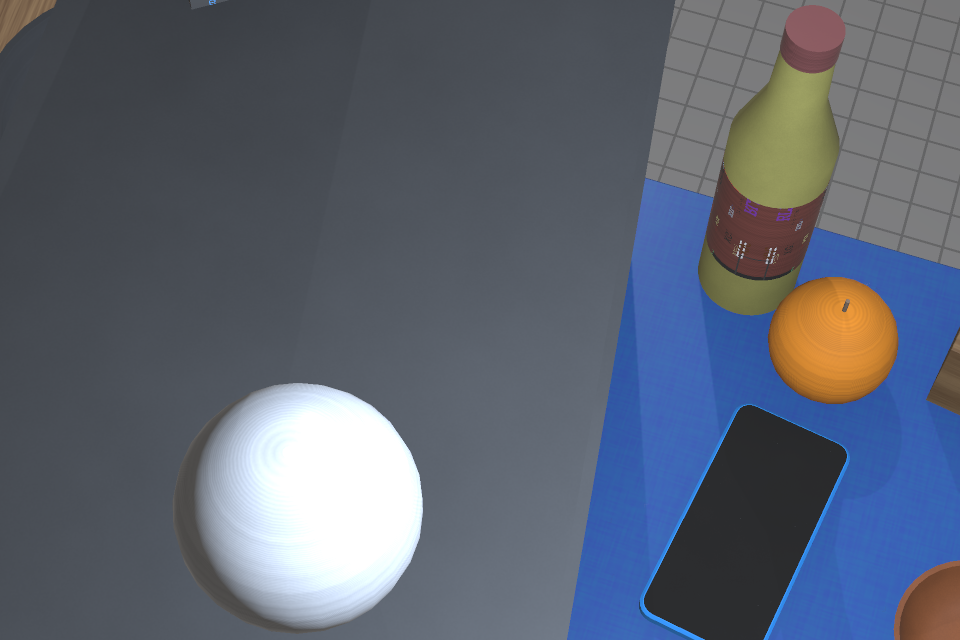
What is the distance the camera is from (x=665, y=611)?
0.957m

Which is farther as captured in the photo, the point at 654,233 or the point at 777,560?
the point at 654,233

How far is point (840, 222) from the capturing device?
217.1 cm

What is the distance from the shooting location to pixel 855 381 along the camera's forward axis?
0.987 metres

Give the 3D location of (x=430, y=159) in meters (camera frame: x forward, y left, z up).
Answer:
(0.612, 0.017, 0.056)

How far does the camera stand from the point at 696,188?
2.193m

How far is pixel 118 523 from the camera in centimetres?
54.1

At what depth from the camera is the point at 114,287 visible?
58.4cm

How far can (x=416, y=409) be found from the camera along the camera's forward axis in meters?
0.563

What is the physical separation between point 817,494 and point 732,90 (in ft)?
4.409

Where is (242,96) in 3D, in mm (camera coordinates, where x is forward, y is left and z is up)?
(625, 84, 79)

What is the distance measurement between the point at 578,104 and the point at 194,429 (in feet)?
0.592

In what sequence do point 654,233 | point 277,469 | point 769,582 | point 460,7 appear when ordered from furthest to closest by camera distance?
point 654,233 → point 769,582 → point 460,7 → point 277,469

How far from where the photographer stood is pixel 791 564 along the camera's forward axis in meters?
0.972

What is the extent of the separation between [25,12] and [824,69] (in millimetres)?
391

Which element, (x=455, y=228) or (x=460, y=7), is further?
(x=460, y=7)

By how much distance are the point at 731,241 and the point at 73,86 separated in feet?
1.572
